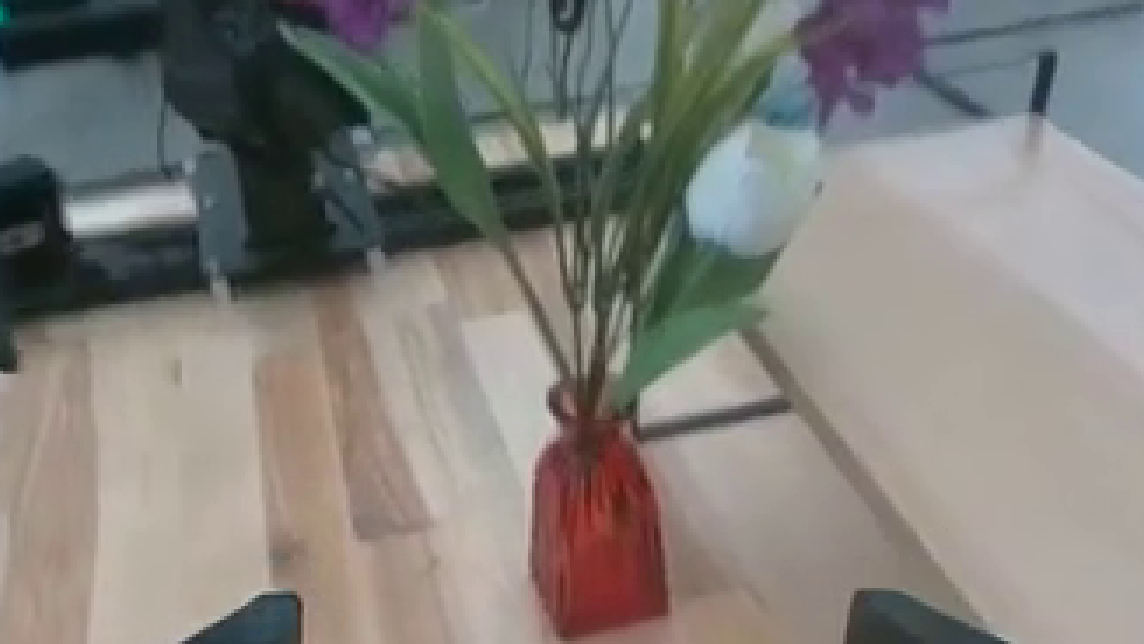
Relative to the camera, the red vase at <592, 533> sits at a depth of 48.3 cm.
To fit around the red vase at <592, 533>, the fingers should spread 5.3 cm.
